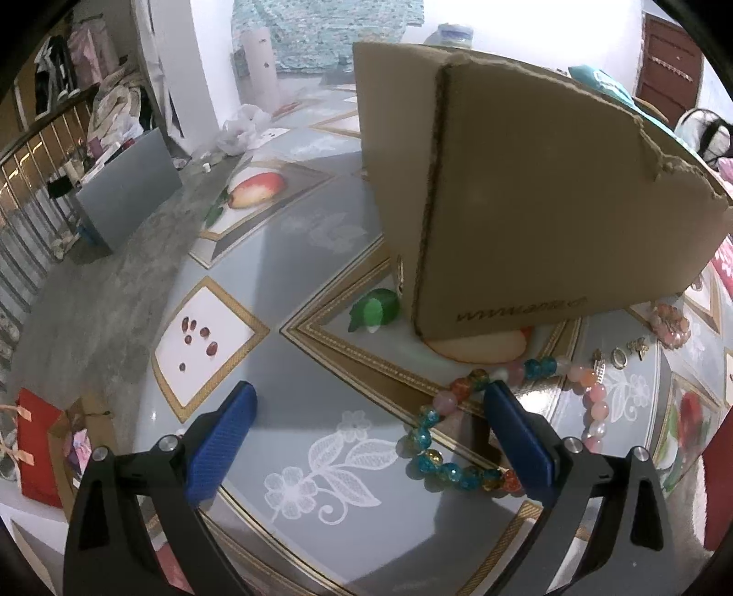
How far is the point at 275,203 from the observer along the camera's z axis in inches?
7.54

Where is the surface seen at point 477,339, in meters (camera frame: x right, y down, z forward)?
(0.052, 0.015, 0.125)

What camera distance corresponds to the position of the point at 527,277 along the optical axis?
0.09 meters

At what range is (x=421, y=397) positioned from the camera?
0.11 m

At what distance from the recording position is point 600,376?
10.7 centimetres

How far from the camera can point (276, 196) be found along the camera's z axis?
0.20 meters

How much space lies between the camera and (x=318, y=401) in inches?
4.41

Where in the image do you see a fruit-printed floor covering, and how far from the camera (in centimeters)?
(256, 188), 20.7 centimeters

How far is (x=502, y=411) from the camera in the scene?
8.9 cm

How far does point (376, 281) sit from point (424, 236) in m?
0.07

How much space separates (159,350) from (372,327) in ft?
0.41

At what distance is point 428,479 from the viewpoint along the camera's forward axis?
9.2cm

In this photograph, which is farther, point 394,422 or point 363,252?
point 363,252

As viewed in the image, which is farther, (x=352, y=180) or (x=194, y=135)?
(x=194, y=135)

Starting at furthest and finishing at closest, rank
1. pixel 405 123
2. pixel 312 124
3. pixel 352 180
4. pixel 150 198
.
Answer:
pixel 150 198 > pixel 312 124 > pixel 352 180 > pixel 405 123

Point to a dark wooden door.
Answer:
(671, 60)

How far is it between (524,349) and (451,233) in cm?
8.1

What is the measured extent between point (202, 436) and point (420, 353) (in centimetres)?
9.4

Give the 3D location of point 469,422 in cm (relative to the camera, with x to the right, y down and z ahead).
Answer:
(4.3, 4.7, 10.4)
